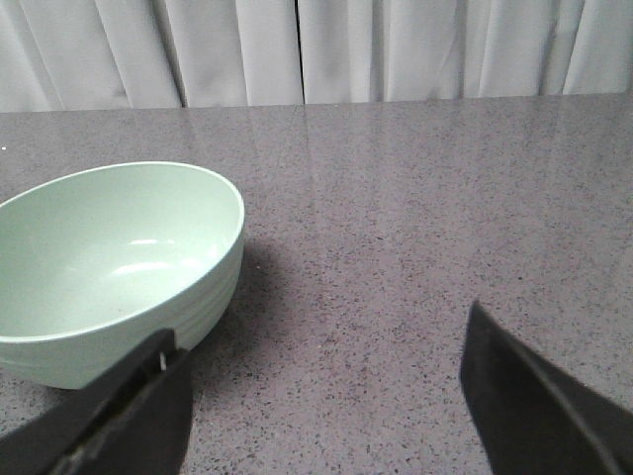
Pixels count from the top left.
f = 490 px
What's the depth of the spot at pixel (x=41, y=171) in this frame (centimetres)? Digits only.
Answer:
63.1
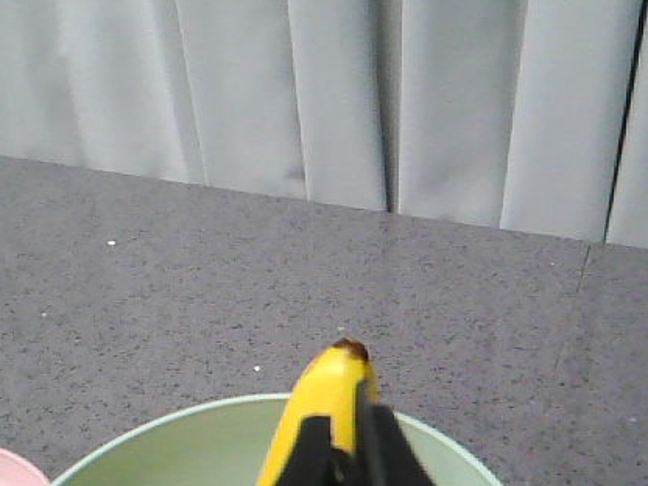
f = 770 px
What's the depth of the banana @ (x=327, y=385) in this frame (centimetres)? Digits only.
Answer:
13.9
